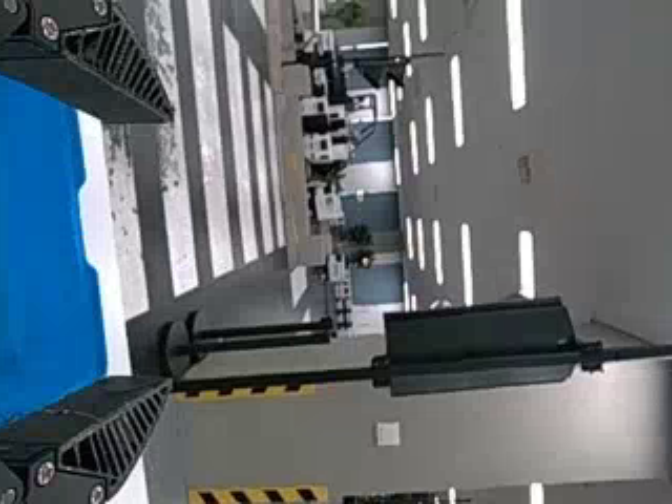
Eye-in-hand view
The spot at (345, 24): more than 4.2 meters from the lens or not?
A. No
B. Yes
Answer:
B. Yes
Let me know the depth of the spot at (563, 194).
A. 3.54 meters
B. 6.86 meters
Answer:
A. 3.54 meters
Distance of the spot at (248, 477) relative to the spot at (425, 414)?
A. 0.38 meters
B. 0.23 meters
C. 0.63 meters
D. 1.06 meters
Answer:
D. 1.06 meters
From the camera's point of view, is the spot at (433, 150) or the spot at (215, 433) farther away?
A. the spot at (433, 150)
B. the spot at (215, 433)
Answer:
A. the spot at (433, 150)
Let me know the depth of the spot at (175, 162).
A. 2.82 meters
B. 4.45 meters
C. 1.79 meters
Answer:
A. 2.82 meters
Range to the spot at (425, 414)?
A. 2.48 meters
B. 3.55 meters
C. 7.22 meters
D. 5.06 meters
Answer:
A. 2.48 meters
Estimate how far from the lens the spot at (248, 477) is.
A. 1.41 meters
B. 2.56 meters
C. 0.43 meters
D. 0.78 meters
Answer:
B. 2.56 meters
